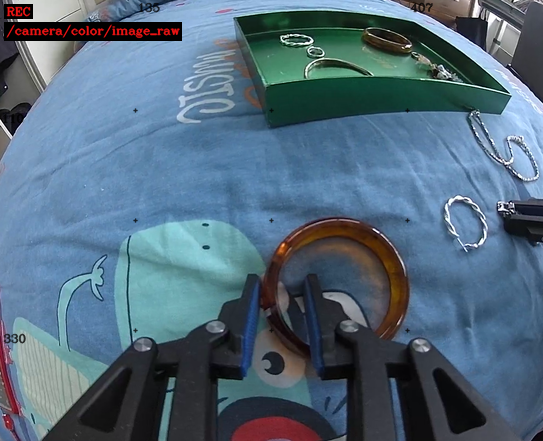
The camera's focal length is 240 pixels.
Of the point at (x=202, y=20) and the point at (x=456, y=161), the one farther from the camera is the point at (x=202, y=20).
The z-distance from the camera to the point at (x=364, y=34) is 24.0 cm.
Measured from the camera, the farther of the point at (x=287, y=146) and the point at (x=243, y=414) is the point at (x=287, y=146).
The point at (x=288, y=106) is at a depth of 14.8 cm.
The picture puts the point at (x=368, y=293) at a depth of 11.5 cm.
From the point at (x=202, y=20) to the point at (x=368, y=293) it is 52.8 cm.
